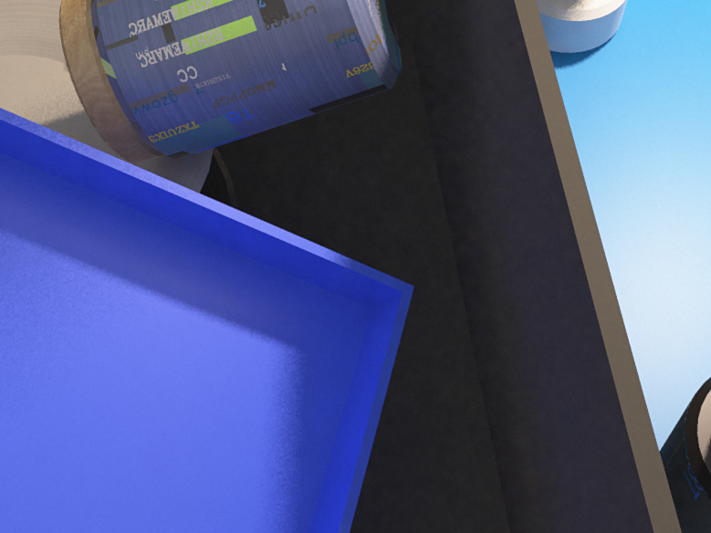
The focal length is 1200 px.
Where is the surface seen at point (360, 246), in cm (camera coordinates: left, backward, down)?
(-0.3, -62.4, -1.0)

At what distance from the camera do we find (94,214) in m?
0.469

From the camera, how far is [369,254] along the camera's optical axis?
622 millimetres

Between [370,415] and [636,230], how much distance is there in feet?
0.777

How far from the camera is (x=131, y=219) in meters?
0.475

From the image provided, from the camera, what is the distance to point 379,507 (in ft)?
1.817

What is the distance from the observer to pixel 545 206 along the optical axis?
410 millimetres

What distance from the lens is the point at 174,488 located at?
1.489 feet

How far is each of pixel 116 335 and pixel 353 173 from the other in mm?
222

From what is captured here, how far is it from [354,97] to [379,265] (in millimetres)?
143

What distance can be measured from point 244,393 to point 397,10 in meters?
0.314

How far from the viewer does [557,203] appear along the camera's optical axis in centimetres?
39.3

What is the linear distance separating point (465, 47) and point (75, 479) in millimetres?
246

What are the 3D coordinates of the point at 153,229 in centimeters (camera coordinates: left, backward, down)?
(8.1, -47.8, -1.5)

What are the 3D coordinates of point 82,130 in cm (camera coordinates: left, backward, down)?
(13.0, -57.0, -6.5)

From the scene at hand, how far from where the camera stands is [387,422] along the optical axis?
575 mm

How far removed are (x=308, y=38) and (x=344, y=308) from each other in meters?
0.114

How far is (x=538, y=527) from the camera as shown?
0.482 m
